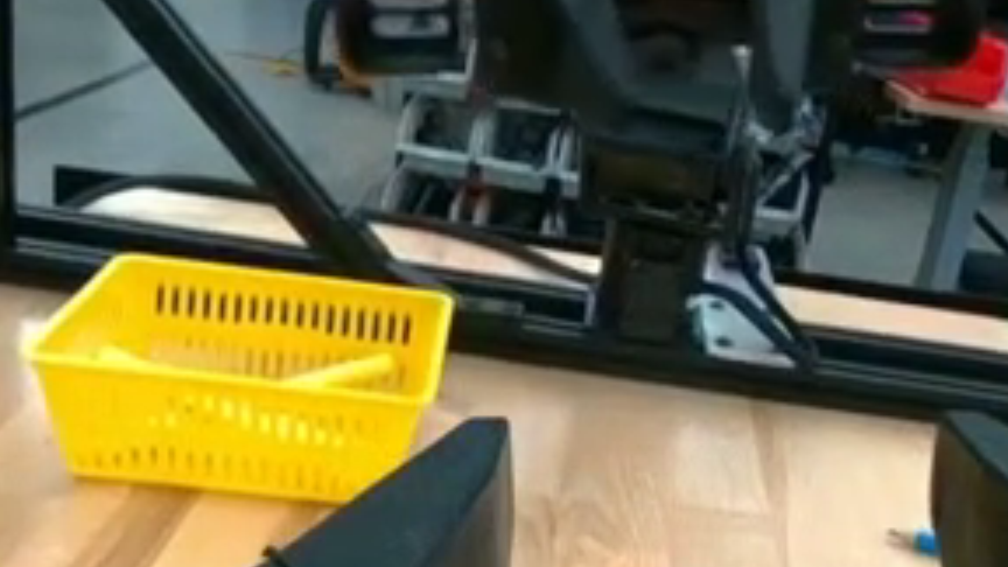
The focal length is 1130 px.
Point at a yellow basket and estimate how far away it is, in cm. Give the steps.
Location: (337, 432)
Opposite edges: (28, 356), (428, 403)
Size in pixels = √((428 − 28)² + (403 − 356)²) = 403 px
Physical size ≈ 14.8 cm
Depth = focal length × physical size / size in pixels = 1130 × 14.8 / 403 = 41.5 cm
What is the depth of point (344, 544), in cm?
7.6
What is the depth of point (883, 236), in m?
3.572
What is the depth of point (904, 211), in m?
3.902
